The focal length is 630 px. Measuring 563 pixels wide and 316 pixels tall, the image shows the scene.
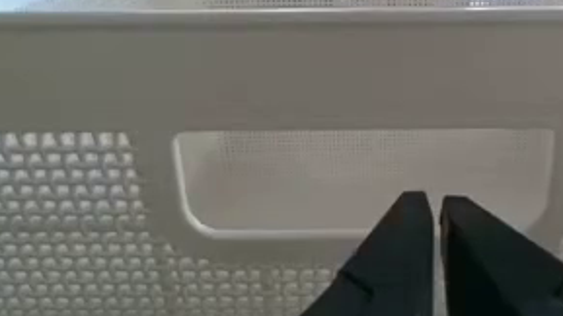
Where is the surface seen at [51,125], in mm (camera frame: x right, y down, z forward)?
(-43, -6, 129)

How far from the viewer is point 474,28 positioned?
10.9 centimetres

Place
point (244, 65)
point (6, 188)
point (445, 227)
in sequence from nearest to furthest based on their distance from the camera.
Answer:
point (445, 227)
point (244, 65)
point (6, 188)

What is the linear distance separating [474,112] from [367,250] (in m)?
0.049

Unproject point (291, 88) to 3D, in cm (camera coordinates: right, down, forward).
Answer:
(0.2, -1.3, 12.0)

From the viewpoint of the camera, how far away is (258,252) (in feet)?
0.458

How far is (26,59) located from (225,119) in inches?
1.45

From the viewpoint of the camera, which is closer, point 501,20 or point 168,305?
point 501,20

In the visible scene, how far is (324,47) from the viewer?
11.5 centimetres

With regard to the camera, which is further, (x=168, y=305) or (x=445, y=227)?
(x=168, y=305)

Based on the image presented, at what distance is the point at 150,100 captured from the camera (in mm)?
124

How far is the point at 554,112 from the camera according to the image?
4.53 inches

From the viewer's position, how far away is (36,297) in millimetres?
154

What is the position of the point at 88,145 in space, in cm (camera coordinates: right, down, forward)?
(-3.7, -0.3, 13.1)

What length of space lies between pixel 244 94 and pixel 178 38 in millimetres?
16

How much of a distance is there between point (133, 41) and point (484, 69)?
64 mm

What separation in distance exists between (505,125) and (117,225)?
0.082 metres

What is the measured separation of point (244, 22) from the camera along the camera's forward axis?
115mm

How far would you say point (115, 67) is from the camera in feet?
0.396

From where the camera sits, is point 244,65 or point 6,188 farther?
point 6,188

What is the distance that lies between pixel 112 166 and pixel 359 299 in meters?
0.077

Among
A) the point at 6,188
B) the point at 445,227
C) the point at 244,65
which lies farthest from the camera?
the point at 6,188

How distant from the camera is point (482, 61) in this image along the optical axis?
112mm
